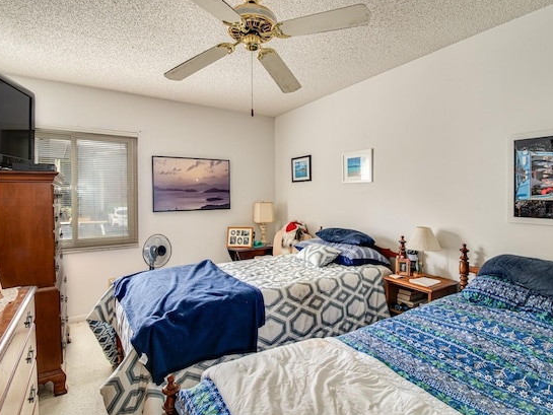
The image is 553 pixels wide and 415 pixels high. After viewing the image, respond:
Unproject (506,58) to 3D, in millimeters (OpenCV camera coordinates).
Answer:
(1718, -1111, 2347)

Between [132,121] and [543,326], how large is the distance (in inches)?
167

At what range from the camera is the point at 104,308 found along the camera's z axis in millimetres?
2528

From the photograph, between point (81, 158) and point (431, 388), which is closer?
point (431, 388)

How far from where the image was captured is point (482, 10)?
218cm

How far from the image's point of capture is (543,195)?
2.17 m

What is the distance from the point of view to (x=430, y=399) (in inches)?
42.1

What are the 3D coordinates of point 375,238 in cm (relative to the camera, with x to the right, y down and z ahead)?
(108, 34, 341)

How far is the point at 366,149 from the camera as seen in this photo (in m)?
3.48

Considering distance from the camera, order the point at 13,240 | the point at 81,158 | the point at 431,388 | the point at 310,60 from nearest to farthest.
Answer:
the point at 431,388
the point at 13,240
the point at 310,60
the point at 81,158

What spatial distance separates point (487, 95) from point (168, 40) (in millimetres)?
2543

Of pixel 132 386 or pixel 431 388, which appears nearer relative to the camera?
pixel 431 388

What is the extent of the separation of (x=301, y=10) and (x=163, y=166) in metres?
2.63

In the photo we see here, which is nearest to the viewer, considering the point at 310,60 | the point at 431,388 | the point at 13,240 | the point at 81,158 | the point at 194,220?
the point at 431,388

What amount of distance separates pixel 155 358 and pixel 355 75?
311 cm

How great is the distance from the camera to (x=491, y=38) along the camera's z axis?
7.95 feet

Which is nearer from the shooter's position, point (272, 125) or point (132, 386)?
point (132, 386)

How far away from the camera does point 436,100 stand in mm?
2816

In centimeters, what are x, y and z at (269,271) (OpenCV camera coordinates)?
(-6, 58, 285)

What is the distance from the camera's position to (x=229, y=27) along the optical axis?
1.69 m

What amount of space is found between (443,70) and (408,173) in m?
0.93

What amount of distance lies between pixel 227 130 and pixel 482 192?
3286 millimetres

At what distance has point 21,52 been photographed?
2742mm
